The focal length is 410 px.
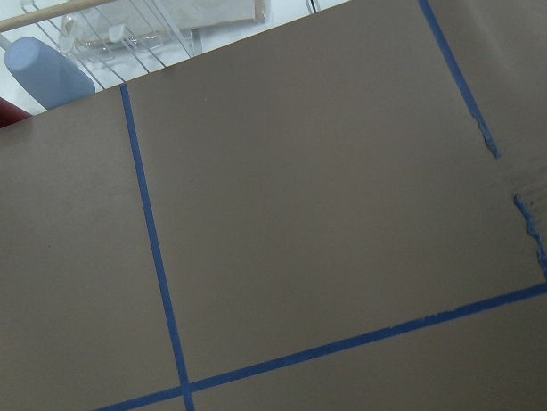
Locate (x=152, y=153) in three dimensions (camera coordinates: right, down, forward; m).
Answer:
(-0.150, -0.064, 0.518)

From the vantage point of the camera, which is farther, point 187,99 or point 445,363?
point 187,99

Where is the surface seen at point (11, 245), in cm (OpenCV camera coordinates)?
(-33.2, 5.1, 52.7)

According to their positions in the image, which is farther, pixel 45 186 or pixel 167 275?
pixel 45 186

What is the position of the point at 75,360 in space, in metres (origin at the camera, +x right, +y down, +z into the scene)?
(-0.230, 0.180, 0.482)

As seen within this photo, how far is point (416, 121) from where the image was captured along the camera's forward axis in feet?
1.532

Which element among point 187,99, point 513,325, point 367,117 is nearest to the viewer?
point 513,325

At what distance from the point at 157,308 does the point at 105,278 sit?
0.248 feet

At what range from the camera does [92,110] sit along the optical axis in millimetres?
547

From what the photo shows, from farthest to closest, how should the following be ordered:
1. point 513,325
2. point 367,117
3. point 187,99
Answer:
point 187,99 > point 367,117 > point 513,325

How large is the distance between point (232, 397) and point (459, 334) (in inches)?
9.64

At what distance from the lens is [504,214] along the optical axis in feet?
1.415

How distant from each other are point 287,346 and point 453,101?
1.077ft

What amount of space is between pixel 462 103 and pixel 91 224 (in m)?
0.461

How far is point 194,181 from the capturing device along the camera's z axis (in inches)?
19.72

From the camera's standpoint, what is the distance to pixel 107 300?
1.609 ft

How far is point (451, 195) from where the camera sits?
44.5 centimetres

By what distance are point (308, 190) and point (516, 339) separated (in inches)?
10.21

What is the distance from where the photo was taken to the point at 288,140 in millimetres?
490

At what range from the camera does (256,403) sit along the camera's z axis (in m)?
0.439

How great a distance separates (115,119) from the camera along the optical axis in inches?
21.15

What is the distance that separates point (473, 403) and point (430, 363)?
5.3 centimetres

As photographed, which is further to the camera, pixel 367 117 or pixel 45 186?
pixel 45 186
